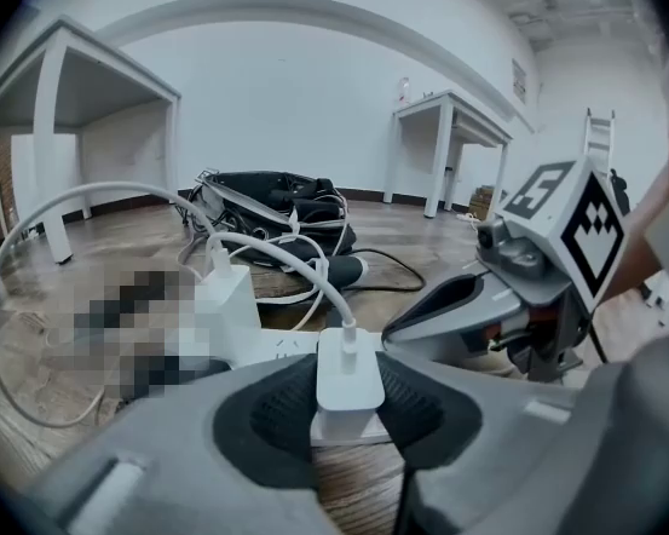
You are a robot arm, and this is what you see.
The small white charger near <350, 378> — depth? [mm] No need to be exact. 81 millimeters
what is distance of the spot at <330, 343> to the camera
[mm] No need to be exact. 97 millimeters
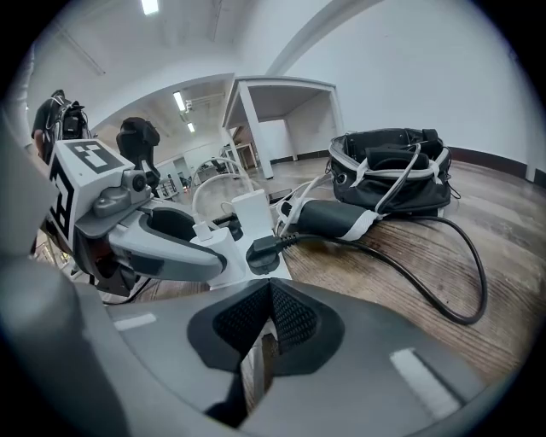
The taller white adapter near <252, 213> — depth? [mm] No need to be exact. 201 millimeters
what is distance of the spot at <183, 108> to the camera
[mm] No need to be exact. 3164 millimeters
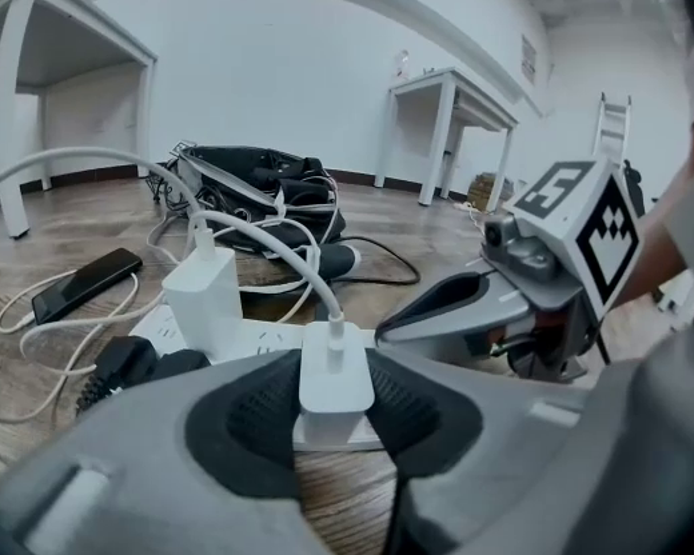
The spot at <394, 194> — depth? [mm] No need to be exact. 1260 millimeters
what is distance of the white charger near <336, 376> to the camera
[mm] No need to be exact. 88 millimeters
